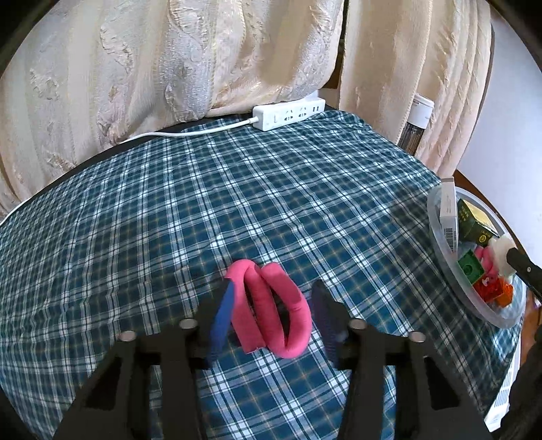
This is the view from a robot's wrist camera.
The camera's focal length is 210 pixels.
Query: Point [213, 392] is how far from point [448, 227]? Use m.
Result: 0.253
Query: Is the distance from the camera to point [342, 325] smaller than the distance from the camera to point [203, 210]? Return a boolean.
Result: true
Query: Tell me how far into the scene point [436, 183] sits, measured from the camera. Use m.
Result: 0.282
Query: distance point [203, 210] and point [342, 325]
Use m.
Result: 0.186
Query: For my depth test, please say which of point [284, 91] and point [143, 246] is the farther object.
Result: point [284, 91]
